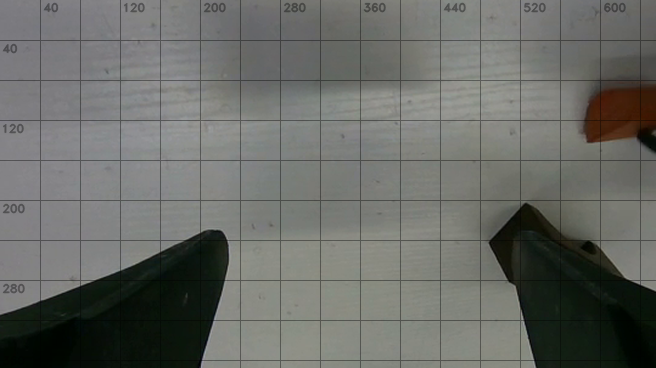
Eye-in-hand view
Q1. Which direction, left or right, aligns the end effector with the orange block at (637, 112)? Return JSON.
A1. {"result": "right"}

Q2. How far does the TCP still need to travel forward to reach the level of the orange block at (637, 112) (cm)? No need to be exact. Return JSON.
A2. {"result_cm": 8}

